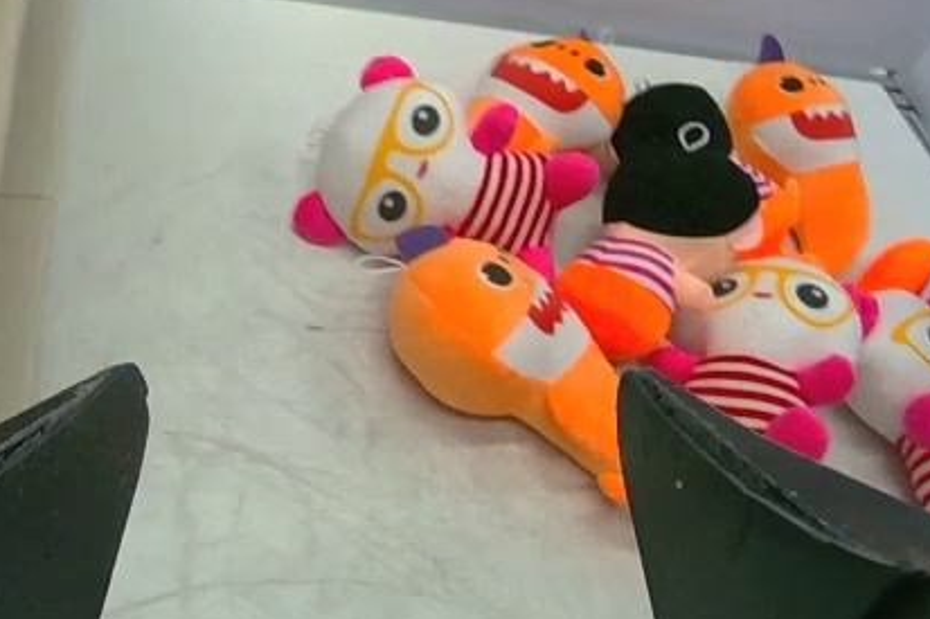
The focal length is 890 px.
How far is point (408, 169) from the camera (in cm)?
59.2
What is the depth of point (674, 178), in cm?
62.9
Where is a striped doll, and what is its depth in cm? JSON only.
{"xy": [917, 395], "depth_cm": 61.4}
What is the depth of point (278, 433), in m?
0.540
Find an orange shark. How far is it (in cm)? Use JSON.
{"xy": [791, 120], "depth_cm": 76.5}
